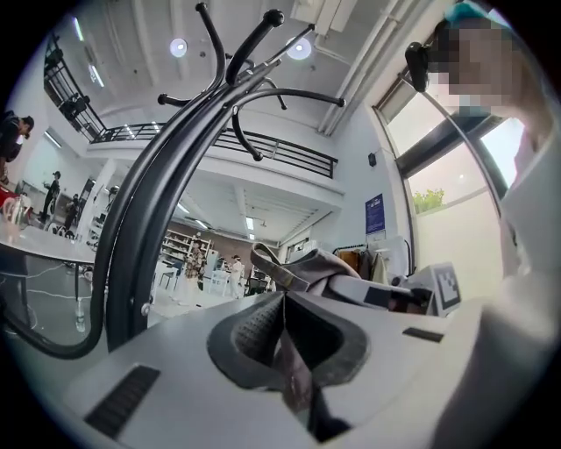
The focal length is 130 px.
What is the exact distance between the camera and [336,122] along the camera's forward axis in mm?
2799

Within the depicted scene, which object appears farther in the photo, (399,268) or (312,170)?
(312,170)

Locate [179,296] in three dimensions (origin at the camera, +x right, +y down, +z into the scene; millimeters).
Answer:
(-2437, 1680, 2440)

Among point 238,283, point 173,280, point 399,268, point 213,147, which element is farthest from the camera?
point 238,283

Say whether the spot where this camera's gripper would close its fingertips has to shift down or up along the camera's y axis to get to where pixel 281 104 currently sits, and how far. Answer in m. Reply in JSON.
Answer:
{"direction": "up", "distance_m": 0.495}

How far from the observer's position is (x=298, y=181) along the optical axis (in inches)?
89.97

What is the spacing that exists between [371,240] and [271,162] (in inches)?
77.72

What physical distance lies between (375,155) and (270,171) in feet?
5.580

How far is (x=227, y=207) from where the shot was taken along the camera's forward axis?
12.833ft

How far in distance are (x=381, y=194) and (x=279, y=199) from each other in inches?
84.36

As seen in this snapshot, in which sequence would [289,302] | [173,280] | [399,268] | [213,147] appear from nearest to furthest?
[289,302] < [399,268] < [213,147] < [173,280]

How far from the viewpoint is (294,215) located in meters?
3.636

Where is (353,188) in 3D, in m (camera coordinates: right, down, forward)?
(1.190, -0.633, 2.024)

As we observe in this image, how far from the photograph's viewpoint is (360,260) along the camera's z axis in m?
1.174

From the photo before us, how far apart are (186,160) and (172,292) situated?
3.766 m

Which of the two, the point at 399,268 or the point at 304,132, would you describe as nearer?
the point at 399,268

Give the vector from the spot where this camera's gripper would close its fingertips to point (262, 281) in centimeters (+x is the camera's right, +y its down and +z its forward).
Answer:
(-55.0, 144.4, 330.0)

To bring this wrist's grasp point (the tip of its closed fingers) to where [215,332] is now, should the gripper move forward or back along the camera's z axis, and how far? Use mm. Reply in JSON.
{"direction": "back", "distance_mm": 62}

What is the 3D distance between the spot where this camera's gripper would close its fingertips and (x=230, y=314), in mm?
58

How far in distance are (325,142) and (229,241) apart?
4.665 m

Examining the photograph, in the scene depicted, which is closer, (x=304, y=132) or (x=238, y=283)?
(x=304, y=132)

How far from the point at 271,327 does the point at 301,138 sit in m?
3.587

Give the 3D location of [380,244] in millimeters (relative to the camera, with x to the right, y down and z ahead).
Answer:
(930, 175, 1083)

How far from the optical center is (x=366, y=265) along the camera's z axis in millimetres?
1026

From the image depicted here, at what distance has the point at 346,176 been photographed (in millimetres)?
2310

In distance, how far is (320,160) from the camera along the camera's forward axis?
2.760m

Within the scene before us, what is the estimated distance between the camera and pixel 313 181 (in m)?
2.273
